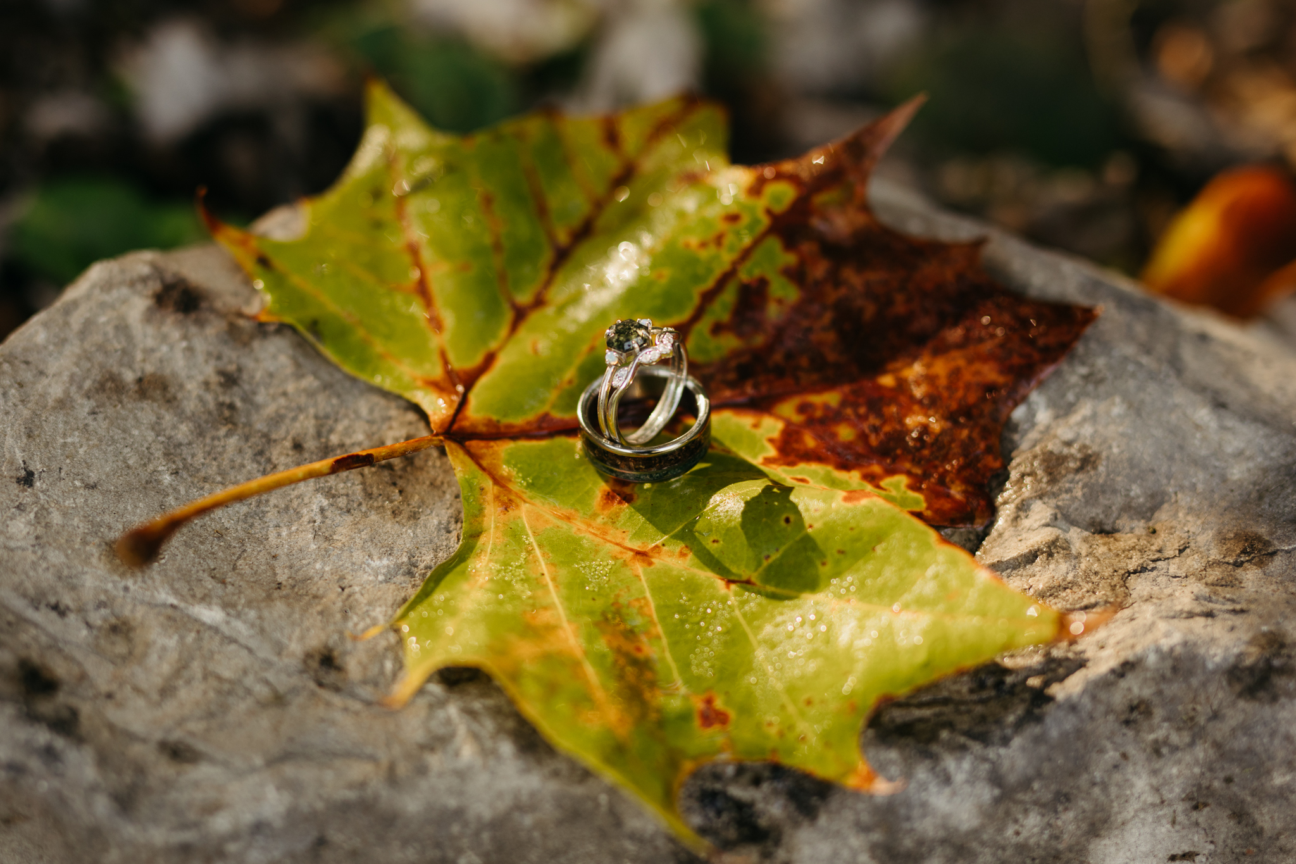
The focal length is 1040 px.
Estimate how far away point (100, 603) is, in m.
0.16
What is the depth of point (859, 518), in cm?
15.9
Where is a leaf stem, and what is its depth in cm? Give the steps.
Position in the image: (171, 521)
Edge pixels: (117, 547), (438, 435)
Span in the image = √((438 - 117)² + (547 - 435)²) = 340 px
Actual span ≈ 4.8 cm
Distance = focal length · actual span / span in the image = 1040 · 4.8 / 340 = 14.7 cm
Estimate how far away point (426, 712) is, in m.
0.16
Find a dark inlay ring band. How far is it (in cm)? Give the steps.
Position in the image: (650, 455)
Edge pixels: (585, 442), (710, 437)
Span in the image = √((710 - 585)² + (442 - 437)²) = 125 px
Actual span ≈ 2.1 cm
Distance = focal length · actual span / span in the image = 1040 · 2.1 / 125 = 17.5 cm
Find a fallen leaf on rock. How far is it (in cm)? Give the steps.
Position in the image: (786, 461)
Edge pixels: (352, 163), (980, 662)
Span in the image = √((980 - 352)² + (662 - 163)²) = 802 px
Actual span ≈ 14.3 cm
Distance = focal length · actual span / span in the image = 1040 · 14.3 / 802 = 18.5 cm
